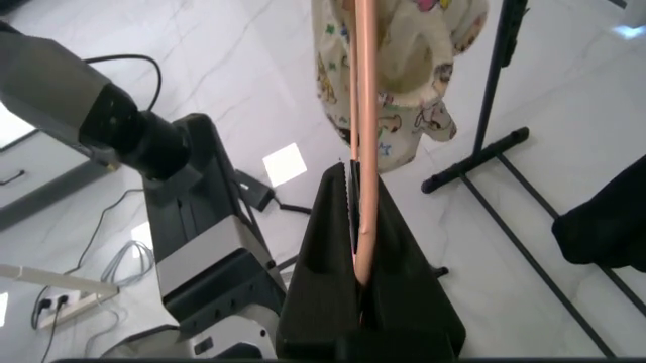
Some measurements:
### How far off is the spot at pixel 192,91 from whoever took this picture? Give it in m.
roughly 1.759 m

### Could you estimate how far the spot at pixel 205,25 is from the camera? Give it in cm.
roughly 199.9 cm

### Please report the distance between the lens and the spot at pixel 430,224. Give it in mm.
roughly 1087 mm

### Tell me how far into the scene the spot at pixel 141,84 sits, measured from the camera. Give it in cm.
roughly 187.8 cm

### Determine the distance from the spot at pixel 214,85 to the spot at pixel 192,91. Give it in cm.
roughly 13.6 cm

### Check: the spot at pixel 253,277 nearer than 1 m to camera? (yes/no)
yes

